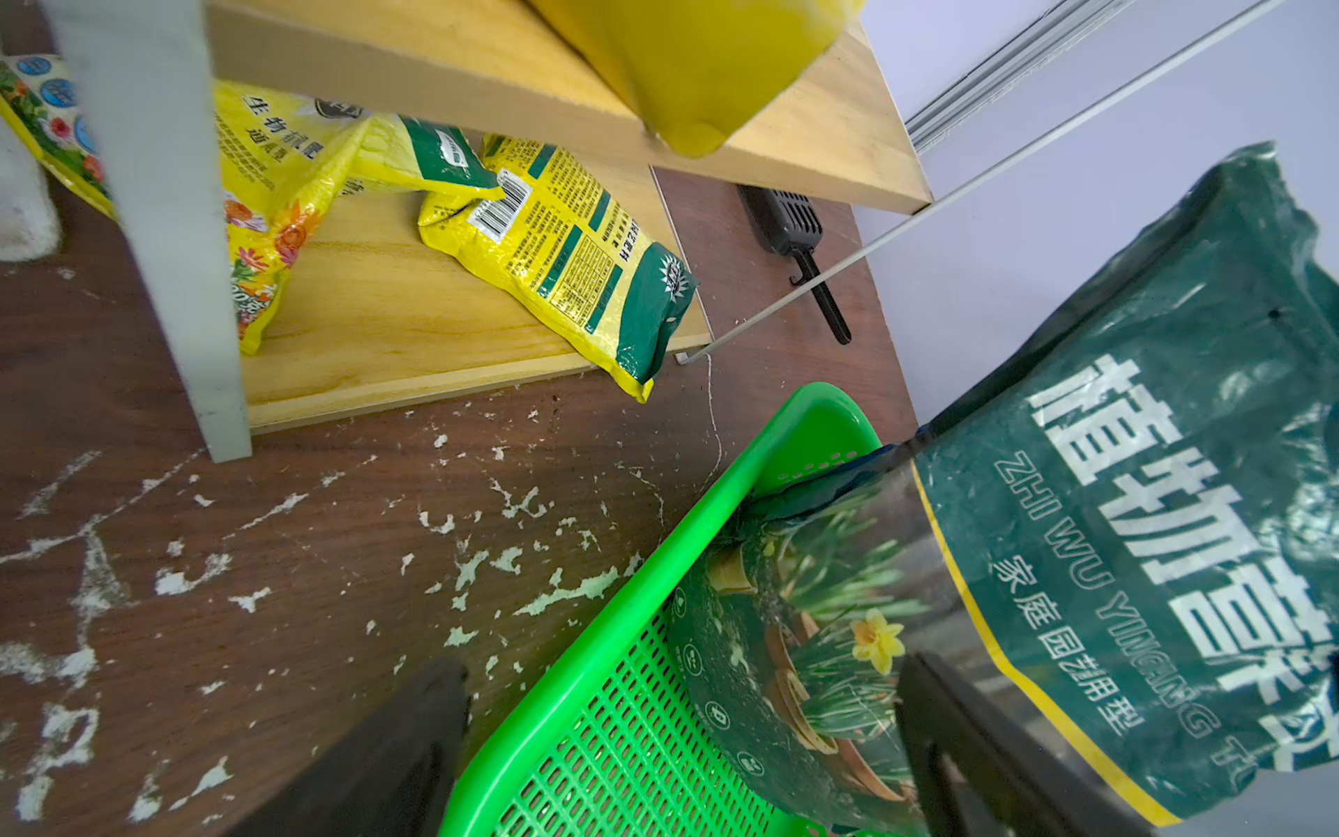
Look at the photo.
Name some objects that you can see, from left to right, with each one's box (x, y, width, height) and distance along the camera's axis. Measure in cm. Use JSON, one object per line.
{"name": "yellow fertilizer bag", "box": [0, 55, 502, 299], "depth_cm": 18.0}
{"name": "wooden shelf", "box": [207, 0, 725, 213], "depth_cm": 18.1}
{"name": "wooden shelf", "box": [243, 155, 468, 278], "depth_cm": 21.6}
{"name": "yellow fertilizer bag", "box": [418, 135, 279, 268], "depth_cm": 26.4}
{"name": "green plastic basket", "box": [440, 383, 439, 454], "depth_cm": 25.8}
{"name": "yellow fertilizer bag", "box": [528, 0, 336, 157], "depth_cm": 8.1}
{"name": "green potting soil bag", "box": [670, 144, 669, 690], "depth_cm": 15.3}
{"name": "black plastic brush", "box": [738, 186, 114, 159], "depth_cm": 51.2}

